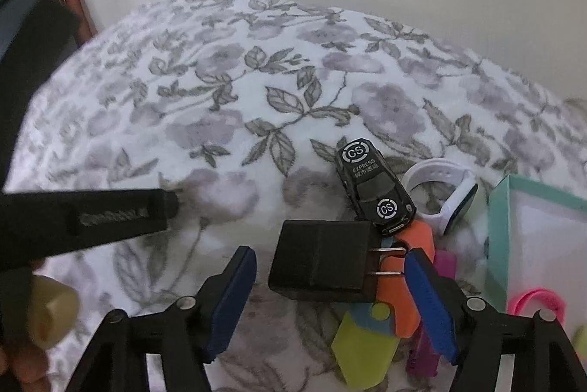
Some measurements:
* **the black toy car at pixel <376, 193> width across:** 0.03 meters
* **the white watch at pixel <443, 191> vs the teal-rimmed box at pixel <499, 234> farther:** the white watch
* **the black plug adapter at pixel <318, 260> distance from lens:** 0.12 meters
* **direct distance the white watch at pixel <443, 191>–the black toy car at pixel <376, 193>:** 0.07 meters
